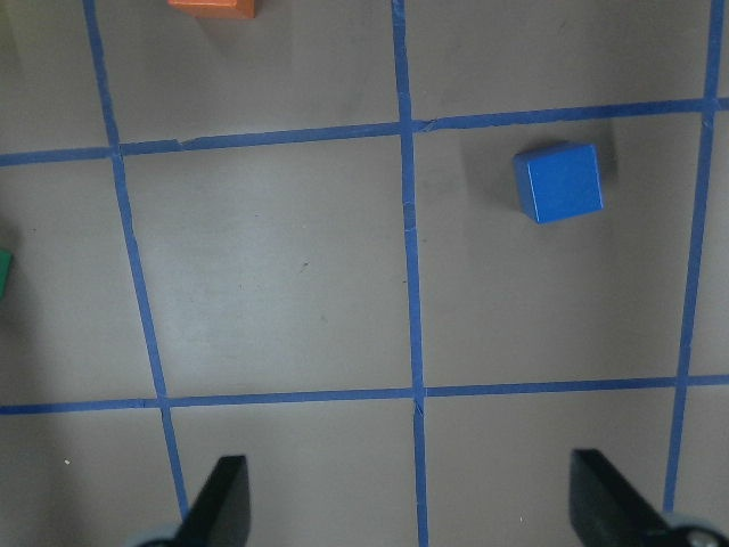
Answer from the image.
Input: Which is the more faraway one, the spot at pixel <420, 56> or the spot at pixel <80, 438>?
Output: spot at pixel <80, 438>
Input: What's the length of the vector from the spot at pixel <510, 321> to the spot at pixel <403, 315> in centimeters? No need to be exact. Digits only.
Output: 10
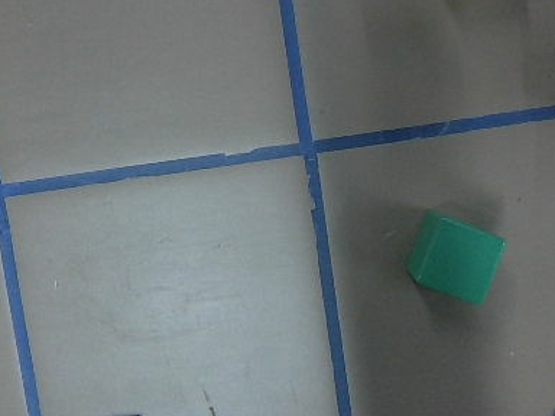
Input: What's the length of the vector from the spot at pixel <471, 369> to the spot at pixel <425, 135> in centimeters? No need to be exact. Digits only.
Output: 19
